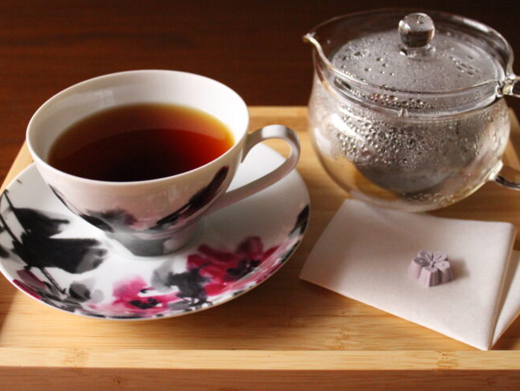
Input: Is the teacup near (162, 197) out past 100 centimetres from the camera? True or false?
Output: false
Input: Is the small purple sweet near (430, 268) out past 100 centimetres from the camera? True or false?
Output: false
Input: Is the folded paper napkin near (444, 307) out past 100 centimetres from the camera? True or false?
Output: false
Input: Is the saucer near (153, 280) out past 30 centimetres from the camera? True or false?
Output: true
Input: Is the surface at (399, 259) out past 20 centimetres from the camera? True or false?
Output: true
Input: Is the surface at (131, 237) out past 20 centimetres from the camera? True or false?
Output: true
